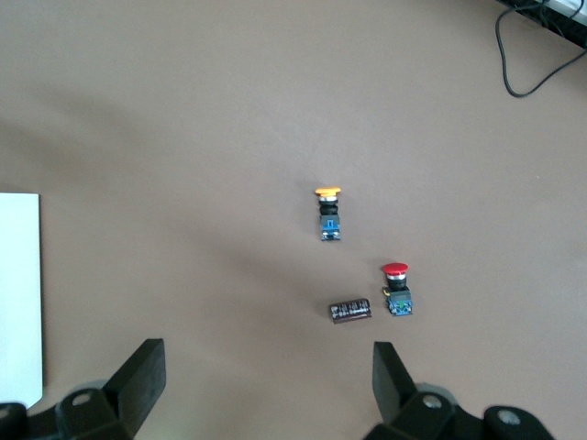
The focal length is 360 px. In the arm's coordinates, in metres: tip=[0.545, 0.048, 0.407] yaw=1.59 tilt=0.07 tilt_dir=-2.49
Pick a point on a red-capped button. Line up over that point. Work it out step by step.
Red-capped button: pixel (394, 269)
Going straight down, the gripper lands at: (297, 243)
Offset right in the image ~ 0.149 m
Offset up in the image ~ -0.040 m
Image right, in the arm's axes = (cos(yaw), sin(yaw)) = (cos(1.59), sin(1.59)) = (-0.019, 1.000)
Image up, in the arm's axes = (-sin(yaw), cos(yaw)) = (-1.000, -0.019)
Move = offset right * image right + offset up * image up = 0.149 * (-0.019, 1.000) + (-0.040) * (-1.000, -0.019) = (0.037, 0.150) m
Target = tip + move = (0.545, 0.048) + (0.037, 0.150) = (0.582, 0.198) m
Distance to move = sqrt(0.037**2 + 0.150**2) = 0.154 m
Lined up before the move (within 0.02 m)? 0.154 >= 0.02, so no
